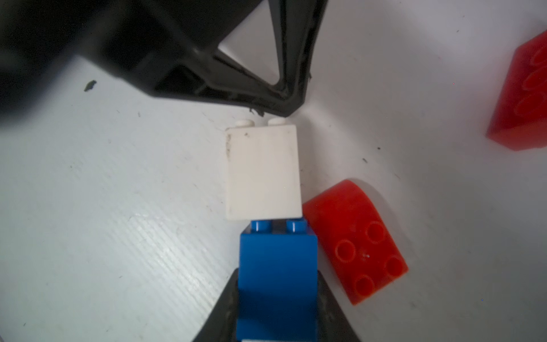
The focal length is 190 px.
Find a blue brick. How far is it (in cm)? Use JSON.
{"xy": [278, 260], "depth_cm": 8.1}
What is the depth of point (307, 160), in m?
0.11
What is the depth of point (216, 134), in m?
0.12
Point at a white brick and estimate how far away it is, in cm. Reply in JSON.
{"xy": [262, 171], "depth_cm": 8.9}
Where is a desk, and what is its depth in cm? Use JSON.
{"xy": [118, 207], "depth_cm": 11.0}
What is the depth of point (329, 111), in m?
0.12
